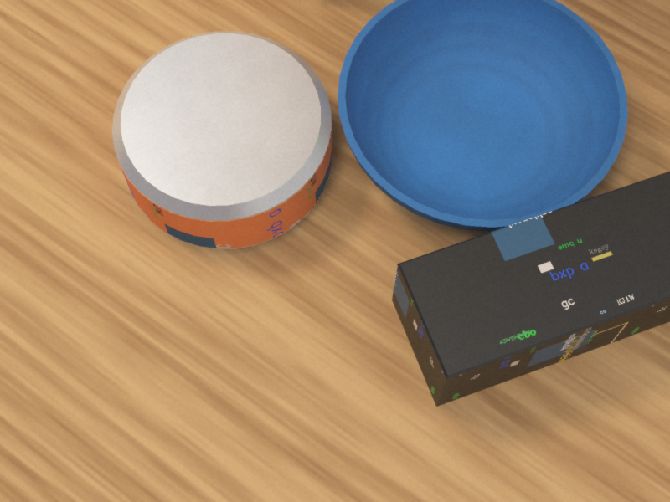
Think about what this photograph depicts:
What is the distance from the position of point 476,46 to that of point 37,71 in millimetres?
190

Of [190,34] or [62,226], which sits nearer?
[62,226]

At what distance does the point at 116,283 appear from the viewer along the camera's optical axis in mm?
396

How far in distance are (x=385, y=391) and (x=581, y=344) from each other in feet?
0.244

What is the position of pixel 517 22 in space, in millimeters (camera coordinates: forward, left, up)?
(423, -77, 96)

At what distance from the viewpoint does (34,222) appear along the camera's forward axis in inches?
16.02

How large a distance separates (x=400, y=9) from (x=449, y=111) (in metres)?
0.047

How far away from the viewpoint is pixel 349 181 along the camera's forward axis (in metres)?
0.414

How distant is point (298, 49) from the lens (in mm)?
440

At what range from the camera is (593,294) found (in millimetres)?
354

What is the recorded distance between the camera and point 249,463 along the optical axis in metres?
0.368

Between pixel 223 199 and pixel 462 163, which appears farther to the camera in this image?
pixel 462 163

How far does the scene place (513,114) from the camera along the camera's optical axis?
423 mm

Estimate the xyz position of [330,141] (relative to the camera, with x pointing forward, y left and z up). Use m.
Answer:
(0.392, 0.002, 0.043)

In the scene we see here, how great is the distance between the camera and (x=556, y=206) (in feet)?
1.227

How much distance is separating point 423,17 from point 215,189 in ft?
0.396

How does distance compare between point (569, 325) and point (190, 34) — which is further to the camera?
point (190, 34)
